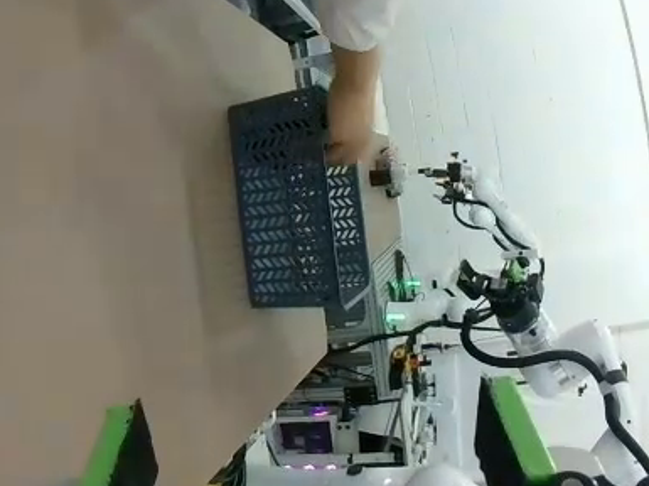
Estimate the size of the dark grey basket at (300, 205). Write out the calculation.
Real span ≈ 27.1 cm
Edges: (286, 94), (312, 307)
Apparent span = √((312 - 286)² + (307 - 94)²) = 215 px
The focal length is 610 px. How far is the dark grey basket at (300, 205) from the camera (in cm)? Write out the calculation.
Depth = focal length × real span / apparent span = 610 × 27.1 / 215 = 76.9 cm
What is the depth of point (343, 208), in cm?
95.2
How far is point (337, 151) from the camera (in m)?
0.74
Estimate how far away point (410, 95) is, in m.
4.13
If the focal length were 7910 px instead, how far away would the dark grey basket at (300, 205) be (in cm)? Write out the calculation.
Depth = focal length × real span / apparent span = 7910 × 27.1 / 215 = 997.0 cm
